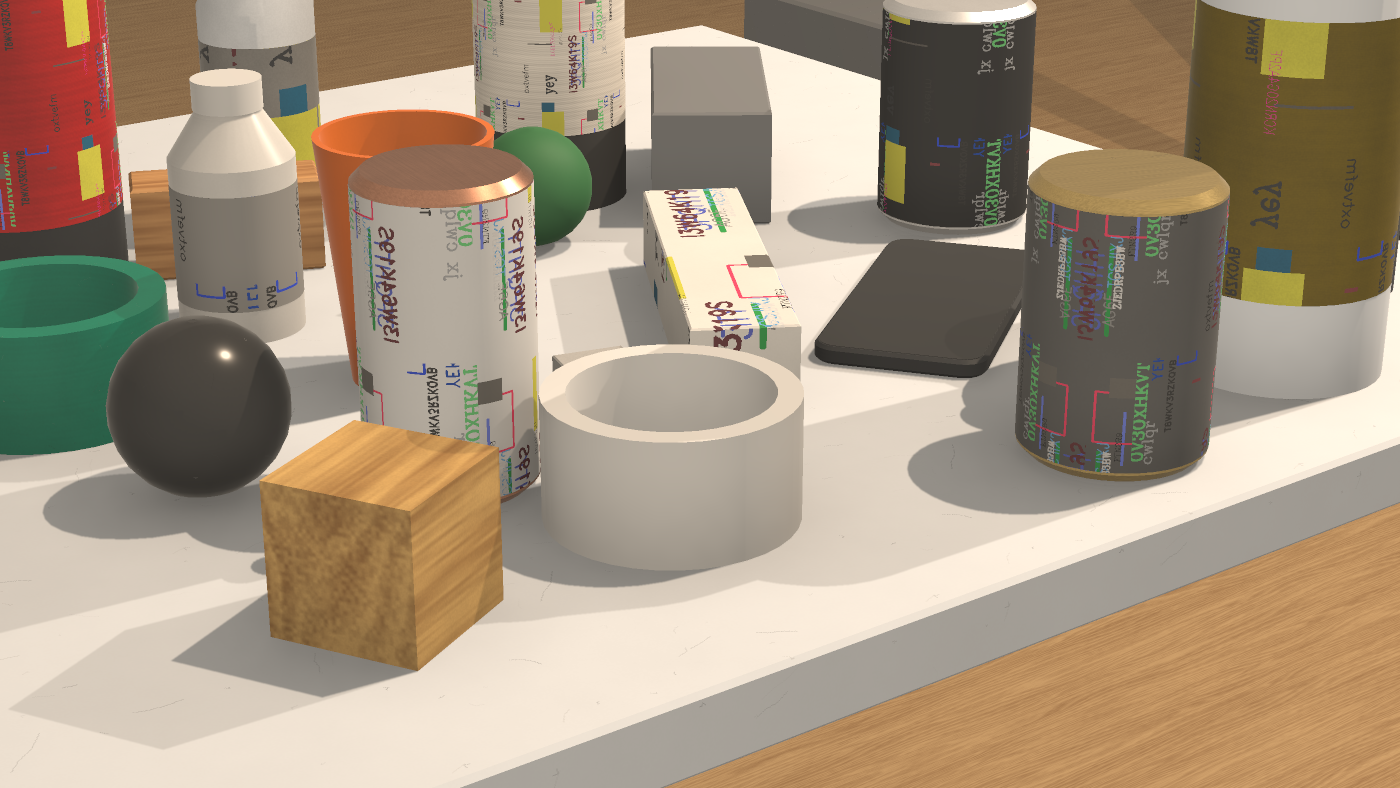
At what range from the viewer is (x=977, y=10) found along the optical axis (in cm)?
115.3

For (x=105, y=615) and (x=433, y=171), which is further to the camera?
(x=433, y=171)

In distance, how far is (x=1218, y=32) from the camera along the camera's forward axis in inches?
37.77

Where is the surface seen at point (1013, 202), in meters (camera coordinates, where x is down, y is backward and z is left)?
(-0.094, -1.193, -0.153)

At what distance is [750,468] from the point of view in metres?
0.84

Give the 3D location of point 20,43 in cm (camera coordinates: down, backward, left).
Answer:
(-14.9, -103.6, 28.8)

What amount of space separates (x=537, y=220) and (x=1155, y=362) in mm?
357

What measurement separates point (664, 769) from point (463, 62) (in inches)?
141.23

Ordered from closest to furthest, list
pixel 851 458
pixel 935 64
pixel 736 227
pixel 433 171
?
pixel 433 171
pixel 851 458
pixel 736 227
pixel 935 64

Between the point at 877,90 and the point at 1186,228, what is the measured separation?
0.58 m

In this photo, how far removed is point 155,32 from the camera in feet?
14.65

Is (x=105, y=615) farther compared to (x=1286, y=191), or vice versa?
(x=1286, y=191)

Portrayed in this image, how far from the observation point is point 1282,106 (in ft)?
3.11

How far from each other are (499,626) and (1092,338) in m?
0.25

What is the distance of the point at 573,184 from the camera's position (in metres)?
1.15

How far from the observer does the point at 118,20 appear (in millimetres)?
4554

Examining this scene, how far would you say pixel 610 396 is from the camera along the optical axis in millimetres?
903

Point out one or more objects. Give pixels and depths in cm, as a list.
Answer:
- ball (198, 406): 86.2 cm
- bottle (236, 209): 102.5 cm
